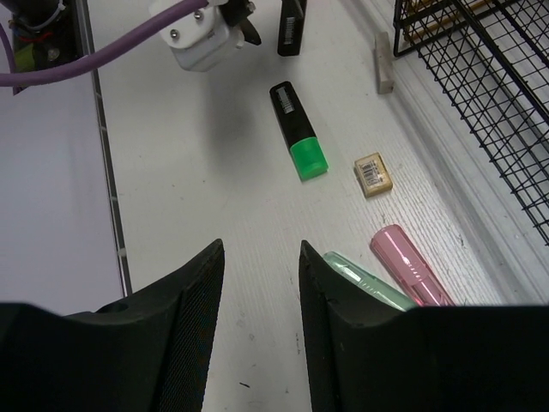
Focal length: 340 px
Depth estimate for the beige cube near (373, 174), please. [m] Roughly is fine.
0.28m
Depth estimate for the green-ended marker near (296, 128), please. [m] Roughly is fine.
0.31m
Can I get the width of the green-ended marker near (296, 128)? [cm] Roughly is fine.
3cm
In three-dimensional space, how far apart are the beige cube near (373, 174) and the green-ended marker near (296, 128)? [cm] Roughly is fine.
8cm
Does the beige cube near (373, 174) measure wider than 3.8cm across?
nope
